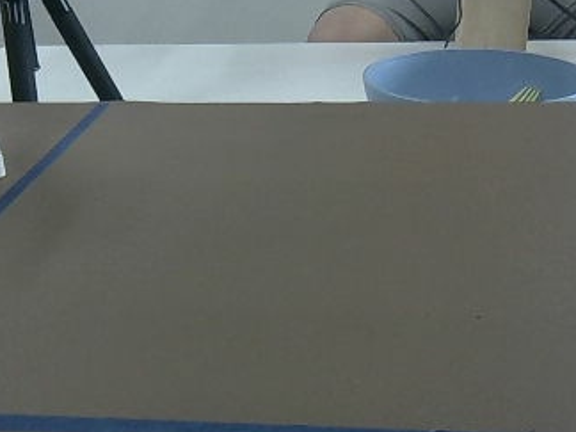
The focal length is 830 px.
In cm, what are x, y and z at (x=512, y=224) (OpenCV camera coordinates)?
(11.8, 0.5, 43.6)

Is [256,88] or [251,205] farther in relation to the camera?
[256,88]

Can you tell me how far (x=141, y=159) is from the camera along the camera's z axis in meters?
0.544

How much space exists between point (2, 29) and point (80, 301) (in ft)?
1.635

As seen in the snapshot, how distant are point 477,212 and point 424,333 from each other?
131mm

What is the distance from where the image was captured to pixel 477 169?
51.0 cm

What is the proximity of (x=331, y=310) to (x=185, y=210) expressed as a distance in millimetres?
137

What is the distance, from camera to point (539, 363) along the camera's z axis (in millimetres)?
320

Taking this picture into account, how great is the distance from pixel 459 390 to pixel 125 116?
40.3cm

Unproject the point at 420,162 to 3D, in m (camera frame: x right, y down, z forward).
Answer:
(0.083, -0.033, 0.523)

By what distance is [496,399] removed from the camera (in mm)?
299

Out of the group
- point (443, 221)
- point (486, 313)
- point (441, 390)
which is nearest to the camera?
point (441, 390)

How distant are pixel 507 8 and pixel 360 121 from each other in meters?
0.660

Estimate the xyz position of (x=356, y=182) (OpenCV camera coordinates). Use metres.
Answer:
(0.041, -0.020, 0.498)

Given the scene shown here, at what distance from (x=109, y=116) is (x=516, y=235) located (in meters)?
0.340

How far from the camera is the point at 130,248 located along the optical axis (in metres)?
0.422

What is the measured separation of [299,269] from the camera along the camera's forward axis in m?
0.397

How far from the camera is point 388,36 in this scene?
1357 mm

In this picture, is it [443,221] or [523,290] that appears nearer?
[523,290]

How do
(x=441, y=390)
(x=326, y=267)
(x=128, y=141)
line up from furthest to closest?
(x=128, y=141) > (x=326, y=267) > (x=441, y=390)

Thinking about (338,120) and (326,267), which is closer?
(326,267)

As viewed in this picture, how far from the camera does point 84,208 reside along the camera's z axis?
18.49 inches

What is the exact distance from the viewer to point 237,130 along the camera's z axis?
0.593 meters
